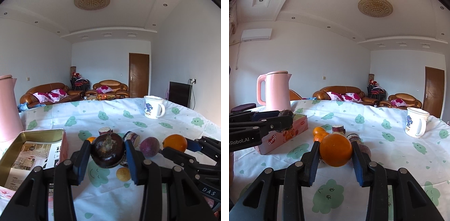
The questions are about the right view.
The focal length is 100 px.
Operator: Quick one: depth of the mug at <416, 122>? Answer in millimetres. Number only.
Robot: 292
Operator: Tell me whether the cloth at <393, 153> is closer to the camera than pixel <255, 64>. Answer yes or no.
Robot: yes
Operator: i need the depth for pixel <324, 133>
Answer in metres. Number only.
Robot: 0.249
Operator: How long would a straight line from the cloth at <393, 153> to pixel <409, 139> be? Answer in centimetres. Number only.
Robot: 12.1
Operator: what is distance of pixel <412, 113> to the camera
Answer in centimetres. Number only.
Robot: 30.5
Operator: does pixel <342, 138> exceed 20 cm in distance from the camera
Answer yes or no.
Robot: no
